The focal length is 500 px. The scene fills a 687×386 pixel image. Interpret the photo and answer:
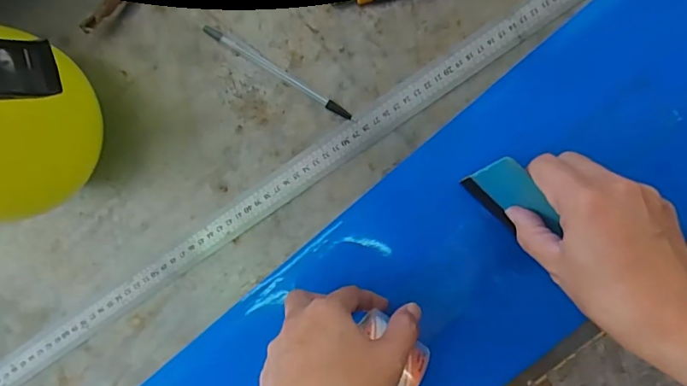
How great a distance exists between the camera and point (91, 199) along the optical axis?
0.435 meters

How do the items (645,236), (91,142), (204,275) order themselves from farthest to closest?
(204,275) → (91,142) → (645,236)

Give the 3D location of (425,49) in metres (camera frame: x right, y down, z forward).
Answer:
(0.066, -0.115, 0.406)

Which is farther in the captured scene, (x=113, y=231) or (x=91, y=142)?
(x=113, y=231)

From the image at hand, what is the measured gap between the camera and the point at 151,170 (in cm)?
42.7

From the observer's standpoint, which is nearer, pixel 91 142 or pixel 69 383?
pixel 91 142

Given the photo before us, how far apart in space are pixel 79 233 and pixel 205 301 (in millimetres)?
126

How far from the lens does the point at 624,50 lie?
1.360 ft

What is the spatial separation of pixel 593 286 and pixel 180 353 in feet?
1.104

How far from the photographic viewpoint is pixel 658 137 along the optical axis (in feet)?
1.422

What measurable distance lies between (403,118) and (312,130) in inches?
3.00

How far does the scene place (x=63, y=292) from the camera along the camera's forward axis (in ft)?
1.448

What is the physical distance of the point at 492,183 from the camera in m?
0.384

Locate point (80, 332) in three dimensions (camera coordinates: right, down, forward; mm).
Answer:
(-232, 124, 446)

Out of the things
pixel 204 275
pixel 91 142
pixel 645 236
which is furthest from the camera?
pixel 204 275

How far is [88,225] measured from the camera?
1.438 feet

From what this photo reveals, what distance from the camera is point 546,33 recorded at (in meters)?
0.399

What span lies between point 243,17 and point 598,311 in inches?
13.26

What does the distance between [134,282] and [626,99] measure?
0.450 metres

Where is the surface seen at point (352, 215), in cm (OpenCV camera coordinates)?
(0.8, 2.0, 43.6)

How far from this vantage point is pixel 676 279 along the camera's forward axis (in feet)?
0.939

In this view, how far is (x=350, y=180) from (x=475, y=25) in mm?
160

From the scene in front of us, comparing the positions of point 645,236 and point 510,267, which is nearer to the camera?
point 645,236
